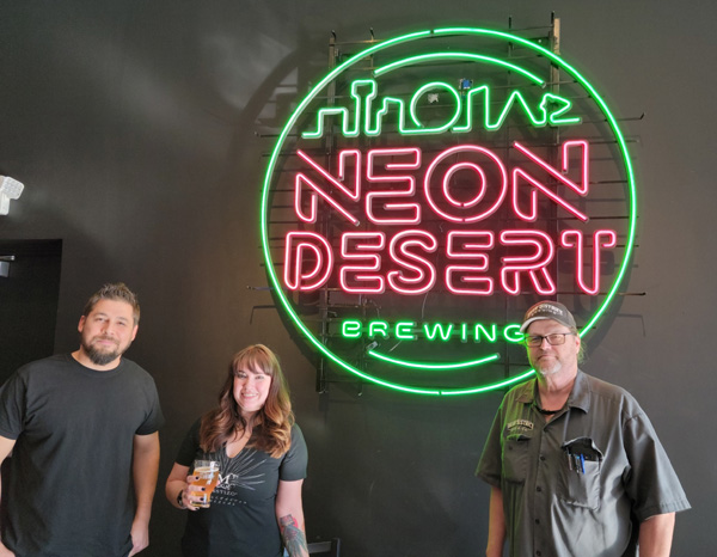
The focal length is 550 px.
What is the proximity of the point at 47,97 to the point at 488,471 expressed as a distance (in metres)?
3.73

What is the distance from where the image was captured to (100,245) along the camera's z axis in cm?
365

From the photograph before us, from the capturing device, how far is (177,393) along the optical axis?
136 inches

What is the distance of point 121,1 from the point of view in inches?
150

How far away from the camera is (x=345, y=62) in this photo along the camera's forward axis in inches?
130

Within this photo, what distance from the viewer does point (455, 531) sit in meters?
3.05

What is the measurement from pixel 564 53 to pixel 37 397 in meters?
3.27

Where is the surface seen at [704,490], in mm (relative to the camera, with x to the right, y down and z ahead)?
(1788, 1096, 2854)

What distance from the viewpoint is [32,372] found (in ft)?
7.60

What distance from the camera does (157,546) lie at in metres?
3.34

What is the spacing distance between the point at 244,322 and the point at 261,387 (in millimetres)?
1320

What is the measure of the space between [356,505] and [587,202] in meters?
2.16

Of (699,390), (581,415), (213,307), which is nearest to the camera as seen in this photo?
(581,415)

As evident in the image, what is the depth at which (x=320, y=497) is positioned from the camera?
3205 millimetres

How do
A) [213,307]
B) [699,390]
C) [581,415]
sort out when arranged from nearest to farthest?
1. [581,415]
2. [699,390]
3. [213,307]

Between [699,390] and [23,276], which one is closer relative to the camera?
[699,390]

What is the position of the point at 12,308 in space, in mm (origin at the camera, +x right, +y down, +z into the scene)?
(-2492, 219, 3977)

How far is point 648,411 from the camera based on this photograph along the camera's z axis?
116 inches

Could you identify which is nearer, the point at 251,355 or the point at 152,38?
the point at 251,355

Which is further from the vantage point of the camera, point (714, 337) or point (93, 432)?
point (714, 337)

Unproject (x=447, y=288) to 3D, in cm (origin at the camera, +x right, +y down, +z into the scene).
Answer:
(49, 6, 306)

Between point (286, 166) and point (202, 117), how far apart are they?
0.68 metres

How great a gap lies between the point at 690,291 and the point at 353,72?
7.55 feet
